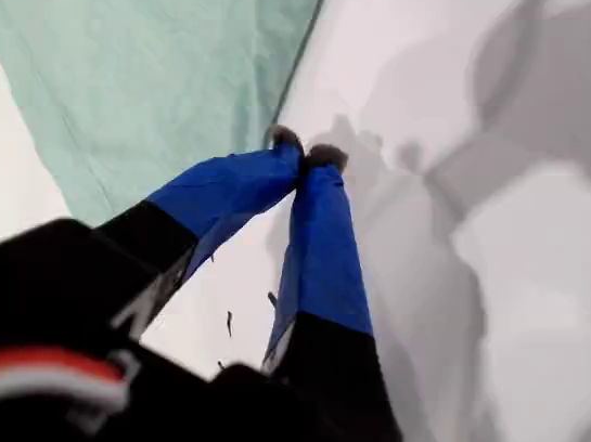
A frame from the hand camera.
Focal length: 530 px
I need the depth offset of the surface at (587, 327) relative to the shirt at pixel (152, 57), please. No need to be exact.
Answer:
-5 inches.
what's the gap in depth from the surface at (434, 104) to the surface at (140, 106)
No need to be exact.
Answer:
4 inches.
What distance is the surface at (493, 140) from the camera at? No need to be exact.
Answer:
7 inches.
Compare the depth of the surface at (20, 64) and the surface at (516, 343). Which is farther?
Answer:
The surface at (20, 64).
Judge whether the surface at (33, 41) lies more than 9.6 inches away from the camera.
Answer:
Yes.
